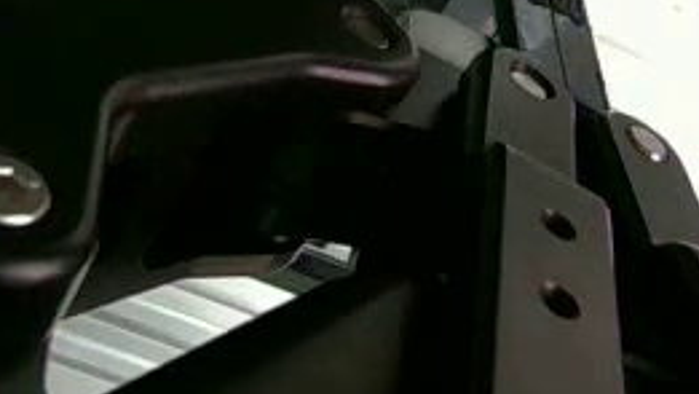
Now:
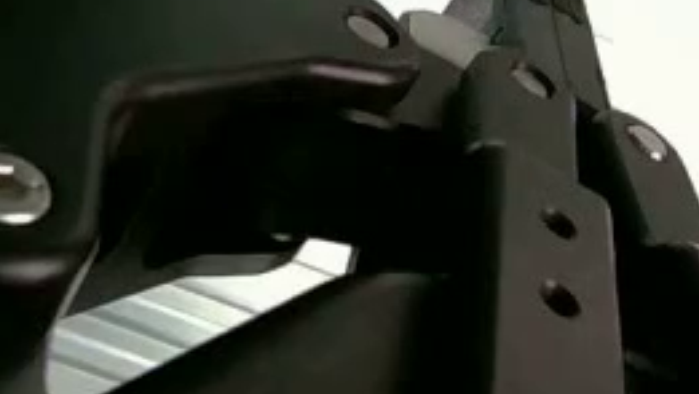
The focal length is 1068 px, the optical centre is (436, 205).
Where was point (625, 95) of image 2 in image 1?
out of view
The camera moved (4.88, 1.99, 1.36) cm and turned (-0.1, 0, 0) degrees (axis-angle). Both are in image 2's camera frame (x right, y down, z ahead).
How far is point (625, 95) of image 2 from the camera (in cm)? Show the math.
Match in image 1: out of view, so can't triangulate
Estimated depth ~ 41.0 cm
